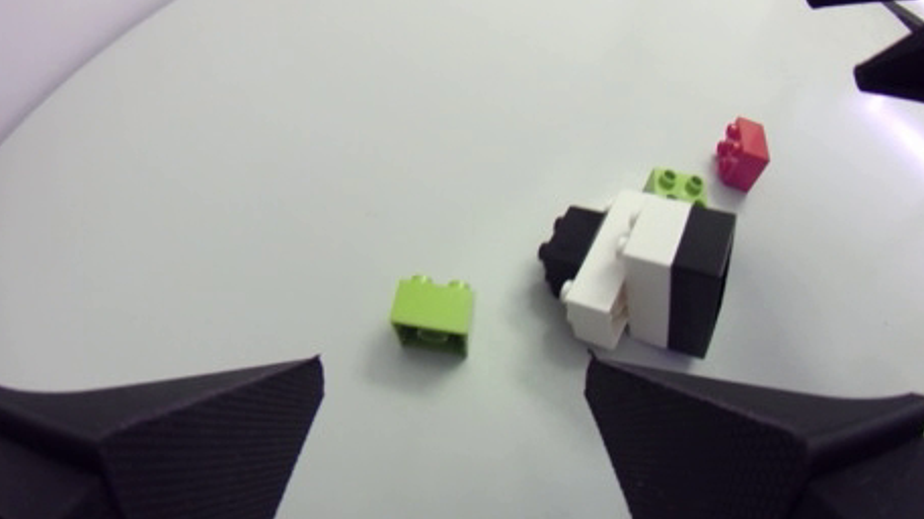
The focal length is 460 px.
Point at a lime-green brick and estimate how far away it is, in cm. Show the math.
Location: (434, 305)
Edges: (394, 307), (470, 319)
Apparent size = √((470 − 394)² + (319 − 307)²) = 77 px
Real size ≈ 3.0 cm
Distance = focal length × real size / apparent size = 460 × 3.0 / 77 = 17.9 cm
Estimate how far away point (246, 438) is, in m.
0.07
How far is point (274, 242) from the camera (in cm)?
23.6
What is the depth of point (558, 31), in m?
0.32
